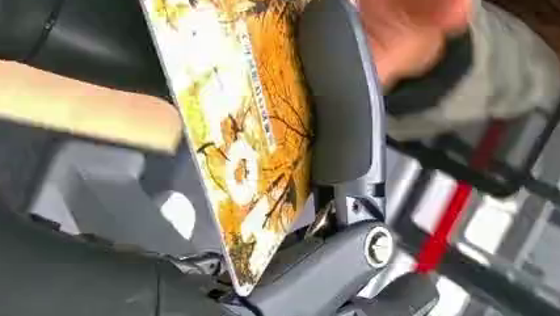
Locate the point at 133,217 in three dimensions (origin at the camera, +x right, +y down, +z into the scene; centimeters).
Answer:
(-37.1, 15.0, 150.4)

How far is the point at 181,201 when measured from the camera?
201.3 cm

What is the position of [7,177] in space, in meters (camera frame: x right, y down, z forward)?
(-0.646, 0.045, 1.424)

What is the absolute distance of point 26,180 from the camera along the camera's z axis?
1.47 metres

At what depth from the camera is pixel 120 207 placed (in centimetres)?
150.8

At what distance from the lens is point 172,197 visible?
1.96m

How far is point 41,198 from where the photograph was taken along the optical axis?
150.2 cm

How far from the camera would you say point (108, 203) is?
4.908 ft

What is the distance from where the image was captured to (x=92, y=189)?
5.016ft

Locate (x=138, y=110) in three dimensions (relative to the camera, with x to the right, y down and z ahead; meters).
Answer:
(-0.146, -0.050, 0.610)

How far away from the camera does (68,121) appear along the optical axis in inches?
21.67

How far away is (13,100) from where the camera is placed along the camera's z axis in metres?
0.50
